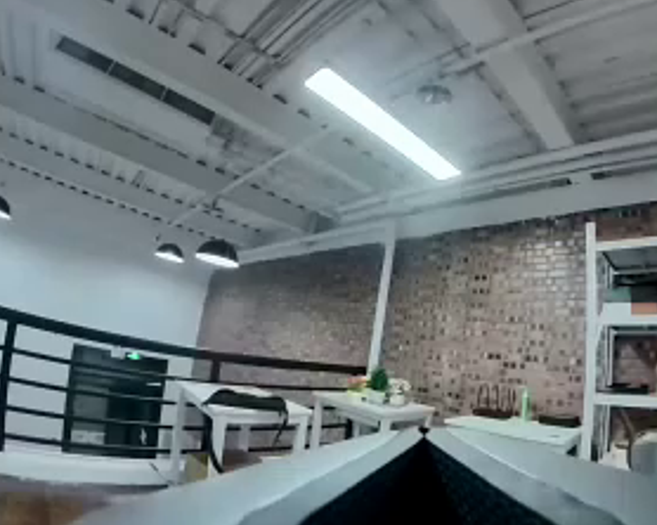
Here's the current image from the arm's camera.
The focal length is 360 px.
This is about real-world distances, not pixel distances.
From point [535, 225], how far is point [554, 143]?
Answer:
81.2 cm
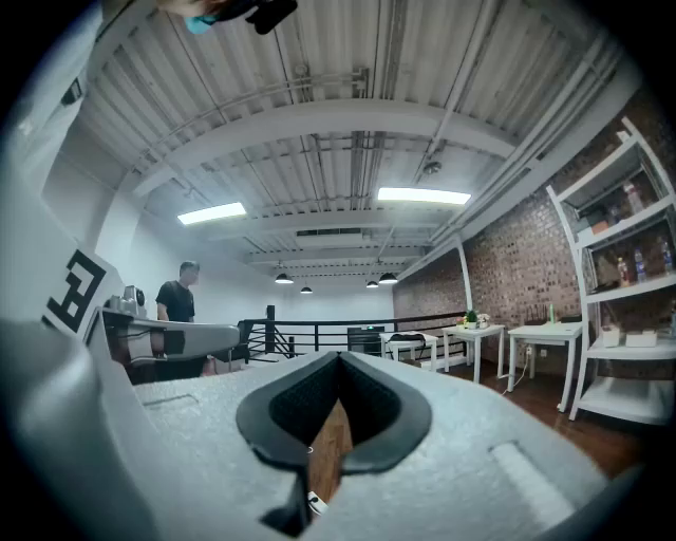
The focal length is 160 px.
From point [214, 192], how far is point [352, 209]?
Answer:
245.2 cm
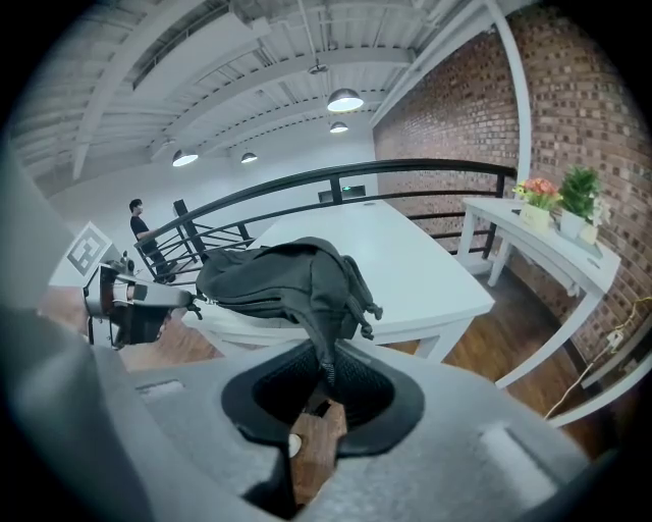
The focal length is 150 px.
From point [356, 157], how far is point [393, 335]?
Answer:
661.0 cm
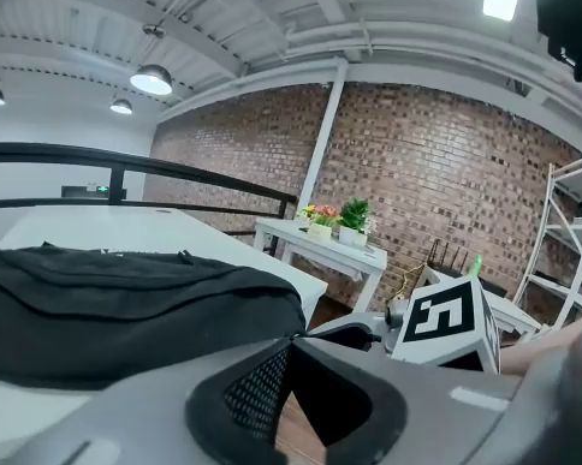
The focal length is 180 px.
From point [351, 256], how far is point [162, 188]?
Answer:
488.0 cm
